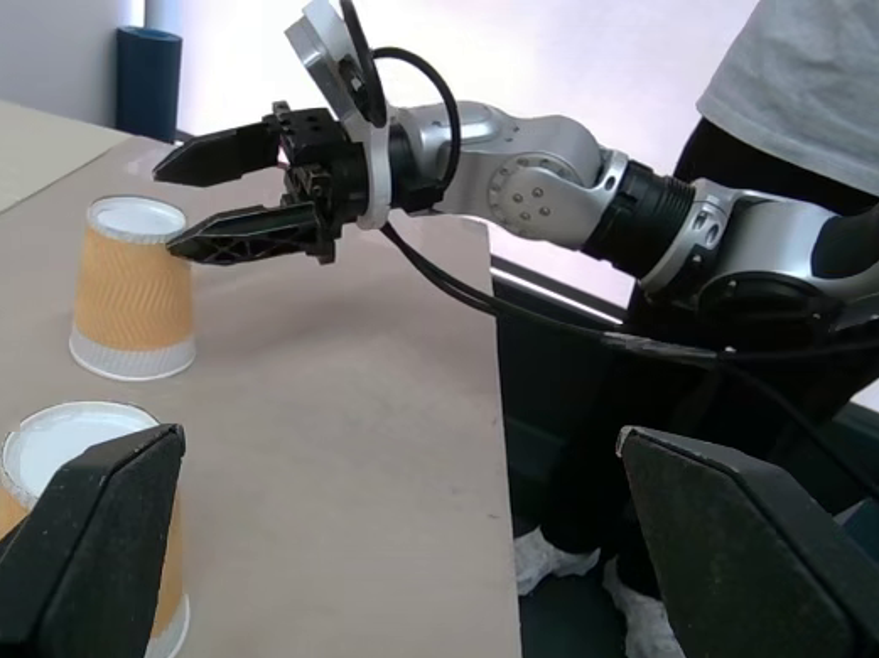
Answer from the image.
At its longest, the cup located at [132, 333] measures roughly 3.9 in.
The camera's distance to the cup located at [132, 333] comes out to 14.5 in.
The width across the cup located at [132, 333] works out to 2.4 in.
